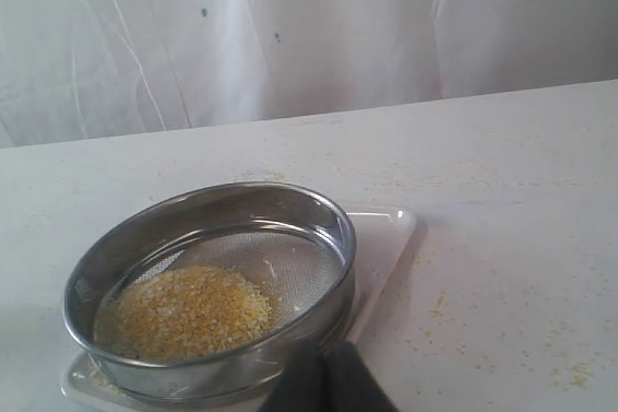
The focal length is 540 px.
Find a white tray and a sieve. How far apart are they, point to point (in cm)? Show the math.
White tray: at (383, 226), depth ~ 46.6 cm
Sieve: at (284, 235), depth ~ 46.9 cm
Difference in the image plane ~ 8.7 cm
Depth difference = 46.9 - 46.6 = 0.3 cm
Distance = sqrt(difference in the image plane**2 + depth difference**2) = sqrt(8.7**2 + 0.3**2) = 8.7 cm
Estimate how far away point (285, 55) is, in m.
0.763
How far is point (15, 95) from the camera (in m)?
0.902
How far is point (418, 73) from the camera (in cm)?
73.7
